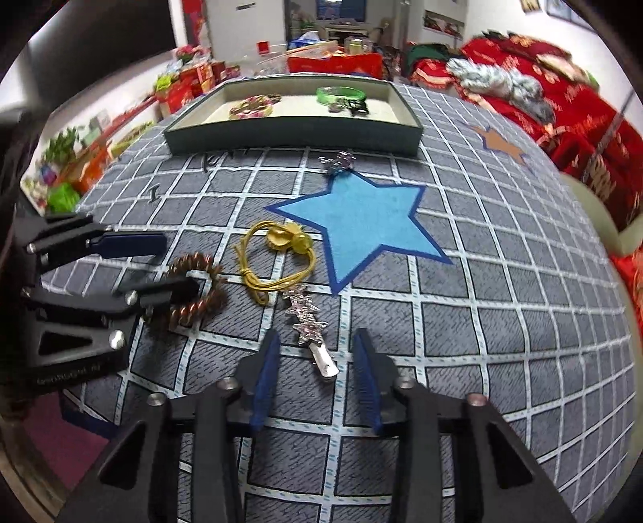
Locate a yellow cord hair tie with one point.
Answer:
[277,258]

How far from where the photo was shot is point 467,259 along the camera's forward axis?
157 millimetres

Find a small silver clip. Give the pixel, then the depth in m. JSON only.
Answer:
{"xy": [338, 163], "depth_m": 0.203}

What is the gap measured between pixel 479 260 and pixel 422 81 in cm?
248.5

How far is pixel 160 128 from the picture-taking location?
0.306 meters

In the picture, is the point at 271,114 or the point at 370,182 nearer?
the point at 370,182

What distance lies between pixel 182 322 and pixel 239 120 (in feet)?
0.656

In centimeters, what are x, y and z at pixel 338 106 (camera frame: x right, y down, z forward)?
(3.1, -22.6, 27.7)

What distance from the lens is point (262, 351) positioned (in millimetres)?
100

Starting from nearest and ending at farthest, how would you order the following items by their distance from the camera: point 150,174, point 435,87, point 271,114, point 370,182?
point 370,182
point 150,174
point 271,114
point 435,87

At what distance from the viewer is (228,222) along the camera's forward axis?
17.6 cm

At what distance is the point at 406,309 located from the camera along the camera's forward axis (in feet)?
0.452

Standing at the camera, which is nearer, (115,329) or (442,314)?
(115,329)

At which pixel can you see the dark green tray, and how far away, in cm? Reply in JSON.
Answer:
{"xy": [293, 129], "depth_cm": 21.6}

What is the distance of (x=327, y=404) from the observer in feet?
0.364

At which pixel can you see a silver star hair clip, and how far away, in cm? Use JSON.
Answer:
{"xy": [310, 330], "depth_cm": 12.4}

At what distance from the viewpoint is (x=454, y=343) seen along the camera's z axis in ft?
0.410

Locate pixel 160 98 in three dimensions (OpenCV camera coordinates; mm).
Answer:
(-1345, -1544, 1426)

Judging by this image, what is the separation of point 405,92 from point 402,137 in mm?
301

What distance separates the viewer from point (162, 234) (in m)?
0.162

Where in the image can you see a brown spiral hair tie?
[193,290]

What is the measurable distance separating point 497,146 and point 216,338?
1.476 ft
